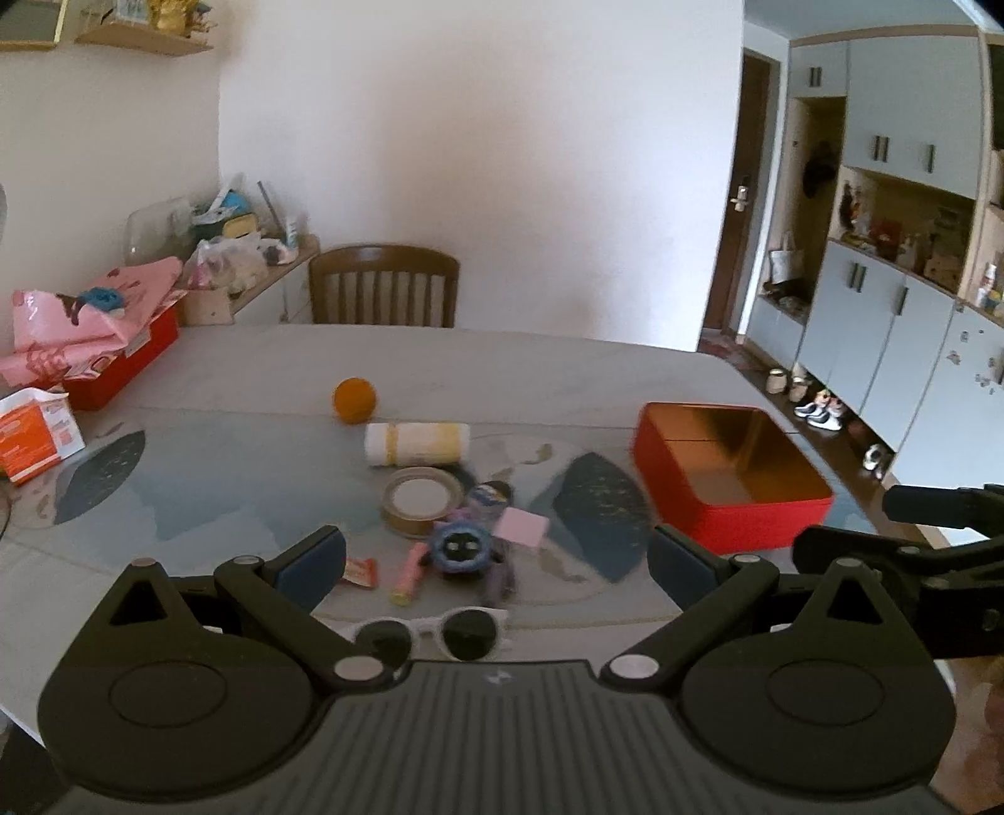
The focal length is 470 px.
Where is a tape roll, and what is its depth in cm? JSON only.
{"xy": [420, 496], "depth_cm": 42.7}
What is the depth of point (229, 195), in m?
1.098
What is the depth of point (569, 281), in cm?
142.1
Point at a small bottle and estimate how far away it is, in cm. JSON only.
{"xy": [392, 445], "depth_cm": 46.7}
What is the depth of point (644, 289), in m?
1.441
